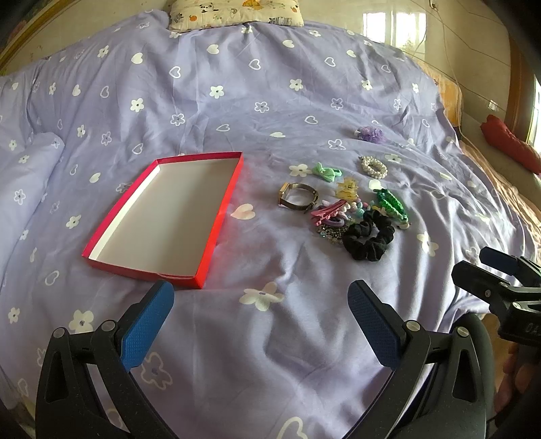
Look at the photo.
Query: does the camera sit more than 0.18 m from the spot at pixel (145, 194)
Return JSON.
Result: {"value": true}
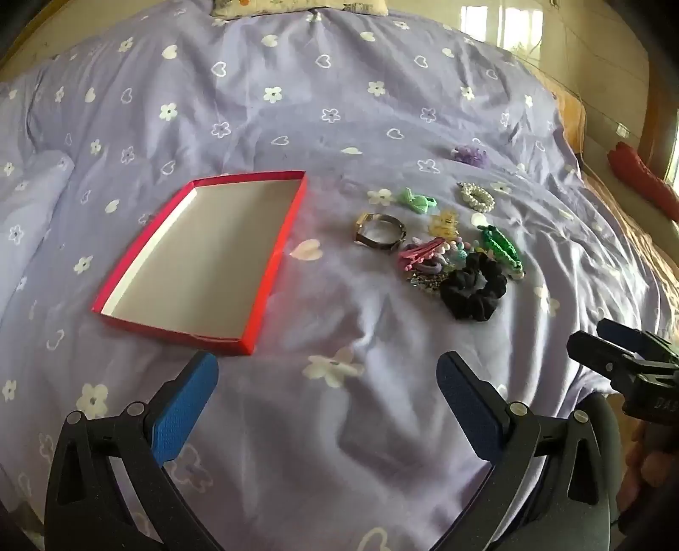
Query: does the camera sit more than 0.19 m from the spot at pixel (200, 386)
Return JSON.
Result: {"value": false}
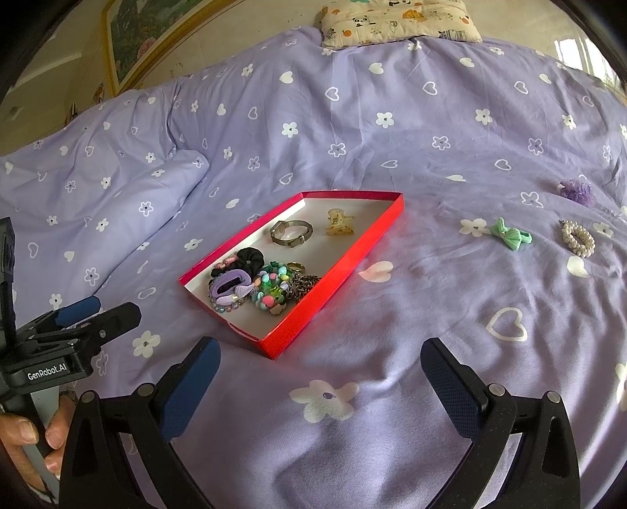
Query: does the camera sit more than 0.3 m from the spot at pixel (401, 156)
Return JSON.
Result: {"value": true}
